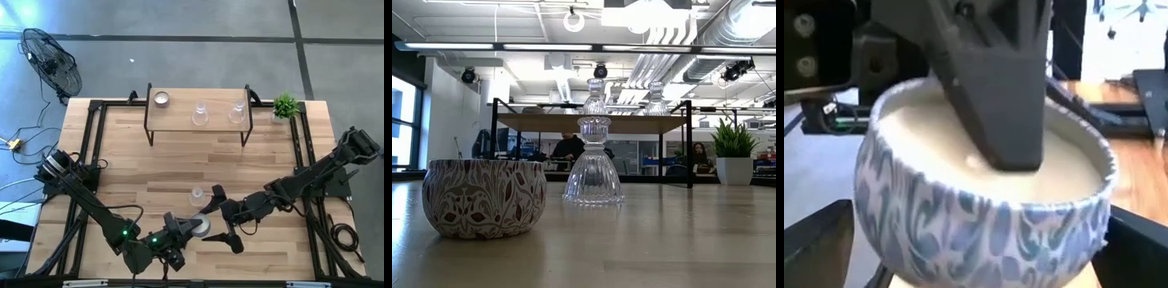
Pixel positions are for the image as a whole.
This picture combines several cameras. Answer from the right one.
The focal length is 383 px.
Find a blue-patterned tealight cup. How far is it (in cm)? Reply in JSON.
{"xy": [981, 213], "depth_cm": 7.6}
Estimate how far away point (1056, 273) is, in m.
0.08
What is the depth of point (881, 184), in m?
0.09
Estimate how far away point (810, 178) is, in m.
2.06
